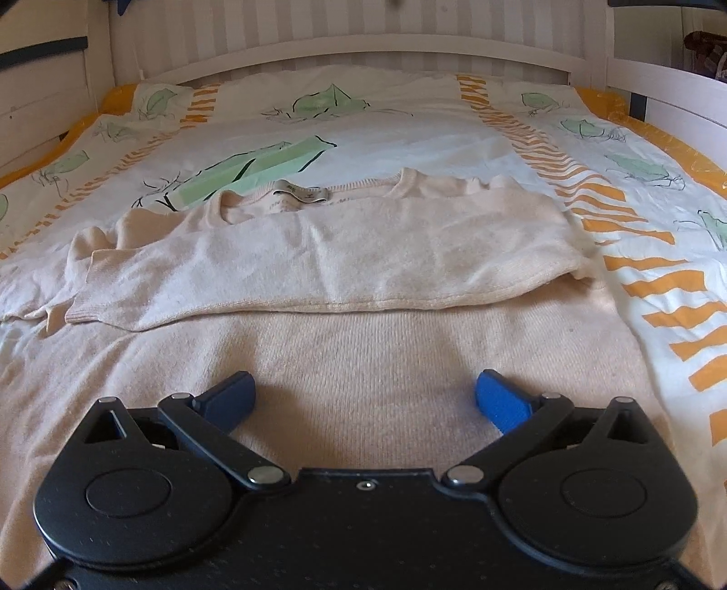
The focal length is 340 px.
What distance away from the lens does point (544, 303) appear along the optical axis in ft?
0.516

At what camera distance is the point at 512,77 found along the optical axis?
92.6 centimetres

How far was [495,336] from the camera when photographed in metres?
0.143

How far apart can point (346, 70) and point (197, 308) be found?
0.971 metres

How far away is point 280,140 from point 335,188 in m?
0.326

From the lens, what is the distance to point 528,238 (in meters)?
0.195

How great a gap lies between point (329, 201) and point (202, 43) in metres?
1.165

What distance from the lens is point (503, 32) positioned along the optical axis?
2.732 feet

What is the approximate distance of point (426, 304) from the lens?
16.0cm

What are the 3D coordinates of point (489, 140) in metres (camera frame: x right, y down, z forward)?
(0.184, -0.238, 0.453)

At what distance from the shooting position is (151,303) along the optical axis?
0.585 feet

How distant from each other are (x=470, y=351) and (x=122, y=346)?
0.179m

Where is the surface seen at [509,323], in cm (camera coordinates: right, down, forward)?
(6.6, 1.3, 14.9)

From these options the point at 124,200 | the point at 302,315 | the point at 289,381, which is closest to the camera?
the point at 289,381

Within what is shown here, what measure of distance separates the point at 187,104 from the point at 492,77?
983 millimetres

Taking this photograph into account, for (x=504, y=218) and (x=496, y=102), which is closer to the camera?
(x=504, y=218)

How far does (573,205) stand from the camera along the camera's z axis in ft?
0.862

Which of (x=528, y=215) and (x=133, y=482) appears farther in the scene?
(x=528, y=215)

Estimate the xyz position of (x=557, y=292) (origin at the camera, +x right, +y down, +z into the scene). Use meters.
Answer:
(0.103, -0.003, 0.164)

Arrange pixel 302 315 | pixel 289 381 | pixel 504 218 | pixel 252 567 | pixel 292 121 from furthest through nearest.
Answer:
pixel 292 121
pixel 504 218
pixel 302 315
pixel 289 381
pixel 252 567

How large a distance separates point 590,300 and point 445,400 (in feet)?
0.363

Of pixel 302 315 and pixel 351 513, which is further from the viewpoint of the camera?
pixel 302 315

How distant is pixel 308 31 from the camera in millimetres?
869
